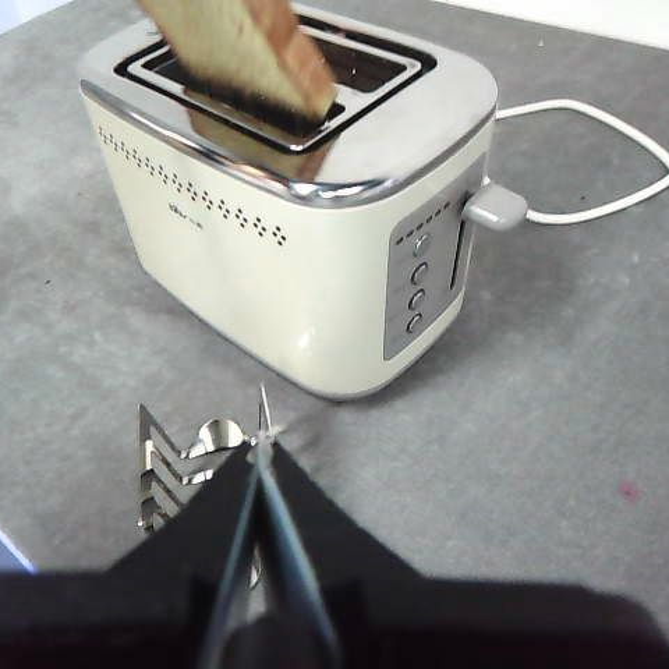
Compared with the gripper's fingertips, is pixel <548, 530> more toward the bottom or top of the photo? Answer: Pixel <548, 530> is closer to the bottom edge than the gripper's fingertips.
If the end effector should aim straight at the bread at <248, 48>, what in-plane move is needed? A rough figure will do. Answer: Approximately 1 cm left and 9 cm up.
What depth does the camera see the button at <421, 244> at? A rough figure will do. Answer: It's roughly 34 cm from the lens.
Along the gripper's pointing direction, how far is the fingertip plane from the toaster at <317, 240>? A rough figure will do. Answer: Roughly 19 cm.
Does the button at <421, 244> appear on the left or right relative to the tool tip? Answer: My answer: right.
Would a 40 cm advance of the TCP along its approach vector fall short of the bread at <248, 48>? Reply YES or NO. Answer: NO
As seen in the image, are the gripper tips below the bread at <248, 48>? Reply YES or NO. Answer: YES.
